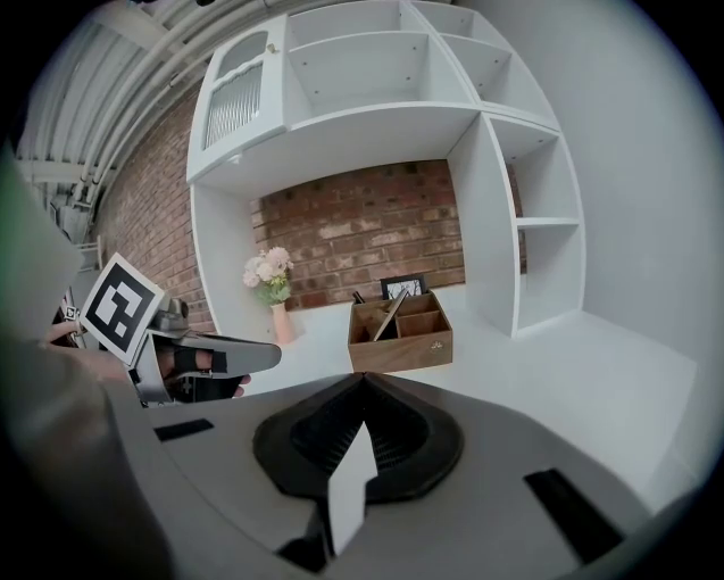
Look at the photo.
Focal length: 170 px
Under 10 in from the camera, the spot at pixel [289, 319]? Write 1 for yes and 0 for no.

0

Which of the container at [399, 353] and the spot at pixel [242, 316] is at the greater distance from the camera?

the spot at pixel [242, 316]

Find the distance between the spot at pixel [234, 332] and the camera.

16.2 in

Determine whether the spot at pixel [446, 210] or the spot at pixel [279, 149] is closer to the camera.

the spot at pixel [279, 149]

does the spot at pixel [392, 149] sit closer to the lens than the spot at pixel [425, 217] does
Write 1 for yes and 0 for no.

1

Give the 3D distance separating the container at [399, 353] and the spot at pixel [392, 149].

20.2 in

